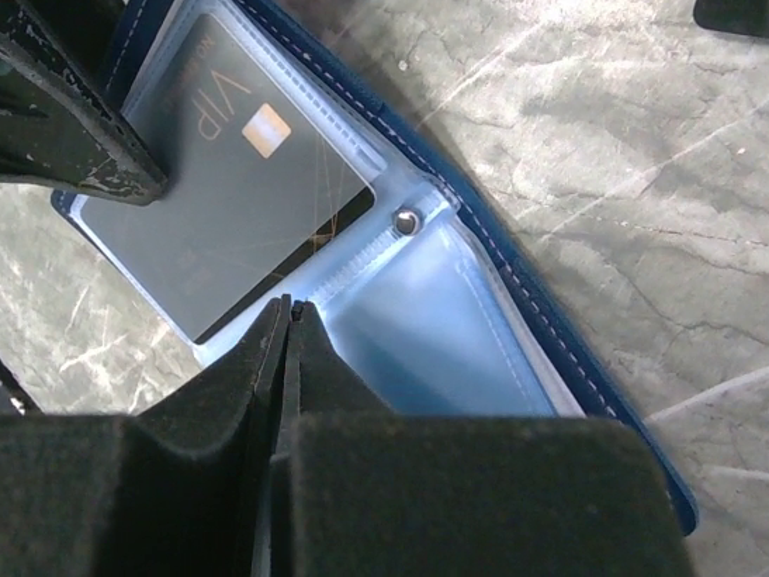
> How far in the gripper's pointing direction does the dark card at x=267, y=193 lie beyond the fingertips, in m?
~0.019 metres.
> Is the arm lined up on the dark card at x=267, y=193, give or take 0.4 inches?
No.
